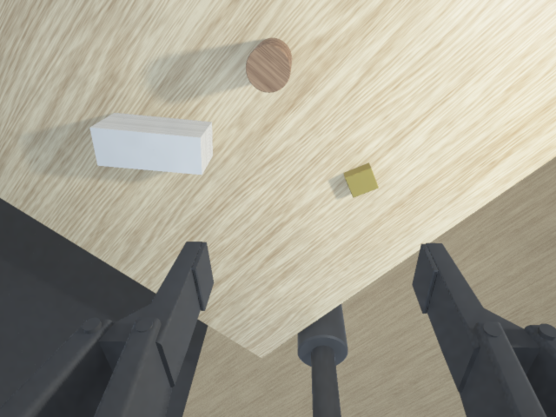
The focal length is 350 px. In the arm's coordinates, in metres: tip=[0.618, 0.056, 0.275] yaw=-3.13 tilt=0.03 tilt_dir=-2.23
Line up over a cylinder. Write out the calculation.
Cylinder: pixel (269, 65)
Going straight down, the gripper lands at: (303, 92)
Error right in the image ≈ -0.032 m
Error up in the image ≈ 0.039 m
Image right, in the arm's axes = (cos(yaw), sin(yaw)) = (cos(-3.13), sin(-3.13)) = (-1.000, -0.012)
Image up, in the arm's axes = (-sin(yaw), cos(yaw)) = (0.012, -1.000)
Move = error right × image right + error up × image up = -0.032 × (-1.000, -0.012) + 0.039 × (0.012, -1.000) = (0.032, -0.039) m
New position = tip + move = (0.618, 0.056) + (0.032, -0.039) = (0.650, 0.017) m
Length of the move = √(0.032² + (-0.039)²) = 0.050 m
Lined up before moving (within 0.02 m)? 0.050 ≥ 0.02, so no
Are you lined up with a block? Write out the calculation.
Block: pixel (360, 180)
Going straight down, the gripper lands at: (303, 92)
Error right in the image ≈ 0.074 m
Error up in the image ≈ -0.107 m
Image right, in the arm's axes = (cos(yaw), sin(yaw)) = (cos(-3.13), sin(-3.13)) = (-1.000, -0.012)
Image up, in the arm's axes = (-sin(yaw), cos(yaw)) = (0.012, -1.000)
Move = error right × image right + error up × image up = 0.074 × (-1.000, -0.012) + (-0.107) × (0.012, -1.000) = (-0.075, 0.106) m
New position = tip + move = (0.618, 0.056) + (-0.075, 0.106) = (0.543, 0.162) m
Length of the move = √((-0.075)² + 0.106²) = 0.130 m
Lined up (within 0.02 m)? 0.130 ≥ 0.02, so no
